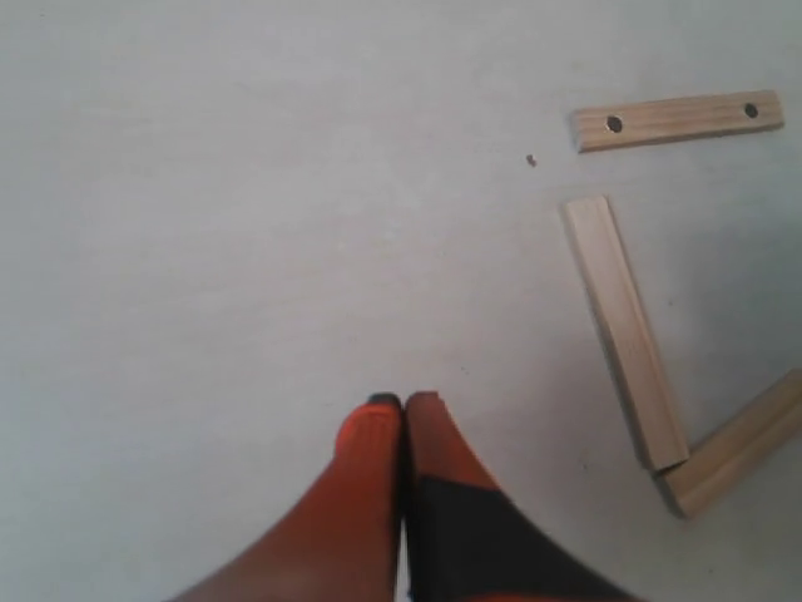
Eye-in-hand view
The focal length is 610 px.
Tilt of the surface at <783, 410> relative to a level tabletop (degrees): 5
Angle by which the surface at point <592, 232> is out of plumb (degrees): 75
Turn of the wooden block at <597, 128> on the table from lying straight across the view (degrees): 12
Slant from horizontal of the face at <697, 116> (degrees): 4
